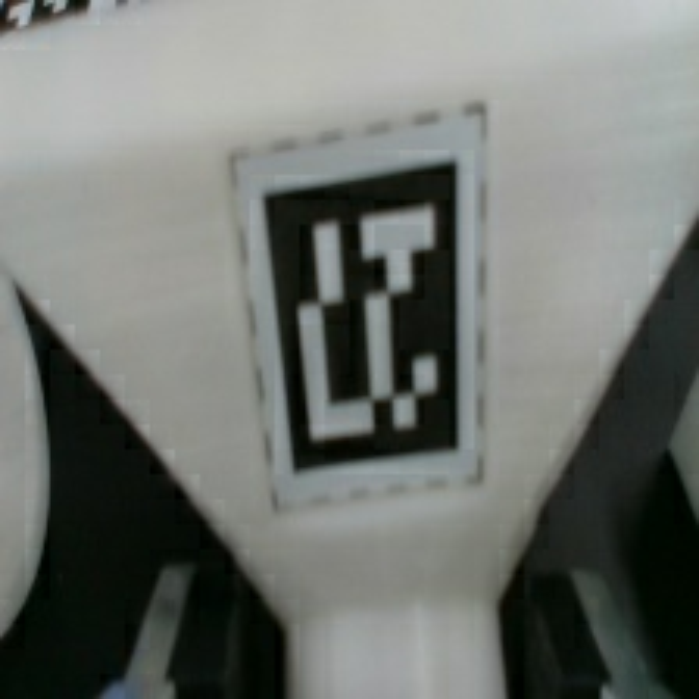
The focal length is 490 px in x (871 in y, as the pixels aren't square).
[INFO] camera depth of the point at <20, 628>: 122 mm.
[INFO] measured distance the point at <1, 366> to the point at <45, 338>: 13 mm.
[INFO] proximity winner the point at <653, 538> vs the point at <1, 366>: The point at <653, 538>.
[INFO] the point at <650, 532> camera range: 110 mm.
